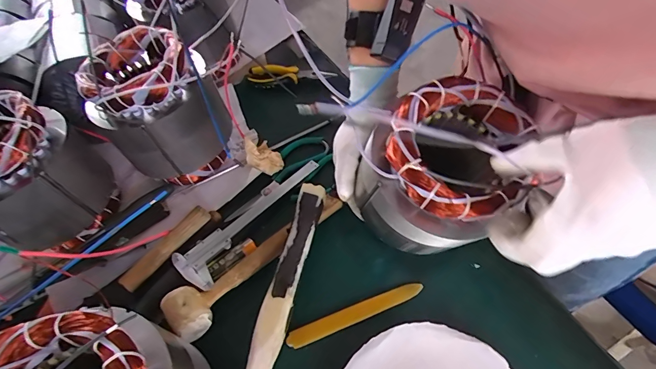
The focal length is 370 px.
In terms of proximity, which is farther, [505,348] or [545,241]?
[505,348]

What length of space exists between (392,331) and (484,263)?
144mm

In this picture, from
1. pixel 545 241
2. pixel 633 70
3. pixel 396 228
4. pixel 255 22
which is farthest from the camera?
pixel 255 22

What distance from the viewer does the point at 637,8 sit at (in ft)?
0.629

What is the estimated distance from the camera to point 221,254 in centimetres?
47.3

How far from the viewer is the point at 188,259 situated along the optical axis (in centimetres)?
45.7

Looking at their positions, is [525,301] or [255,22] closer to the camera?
[525,301]

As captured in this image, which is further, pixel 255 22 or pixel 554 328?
pixel 255 22

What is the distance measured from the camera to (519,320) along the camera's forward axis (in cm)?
41.8

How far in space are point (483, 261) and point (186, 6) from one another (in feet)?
1.859

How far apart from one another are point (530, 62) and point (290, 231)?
0.295m

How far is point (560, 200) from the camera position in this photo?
0.248 metres

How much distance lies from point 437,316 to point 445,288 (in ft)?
0.114

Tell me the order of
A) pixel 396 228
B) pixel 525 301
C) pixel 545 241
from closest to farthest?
1. pixel 545 241
2. pixel 396 228
3. pixel 525 301

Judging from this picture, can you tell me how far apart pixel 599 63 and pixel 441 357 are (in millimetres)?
301

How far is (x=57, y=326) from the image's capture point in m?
0.275

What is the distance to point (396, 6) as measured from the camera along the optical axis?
347 millimetres

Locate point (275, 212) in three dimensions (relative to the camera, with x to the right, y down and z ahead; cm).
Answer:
(-7.2, 3.7, 50.6)

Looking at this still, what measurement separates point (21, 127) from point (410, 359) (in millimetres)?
479

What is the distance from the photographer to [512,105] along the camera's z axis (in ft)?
1.100

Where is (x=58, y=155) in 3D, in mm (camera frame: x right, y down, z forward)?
(-319, -34, 443)

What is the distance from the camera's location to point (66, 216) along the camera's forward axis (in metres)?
0.469

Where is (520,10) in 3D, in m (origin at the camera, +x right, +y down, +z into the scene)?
(0.129, -0.116, 0.250)
